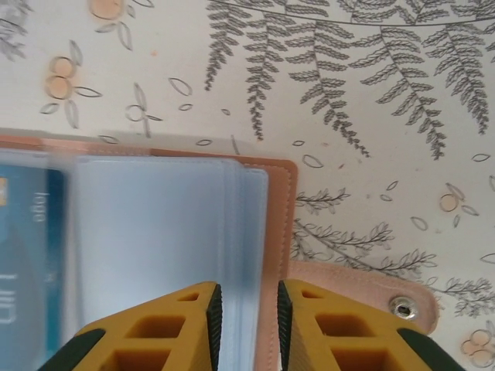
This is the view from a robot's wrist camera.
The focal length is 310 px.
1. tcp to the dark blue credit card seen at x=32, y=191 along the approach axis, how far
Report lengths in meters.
Approx. 0.035 m.
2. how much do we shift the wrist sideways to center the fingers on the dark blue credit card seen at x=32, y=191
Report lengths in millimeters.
Left: 84 mm.
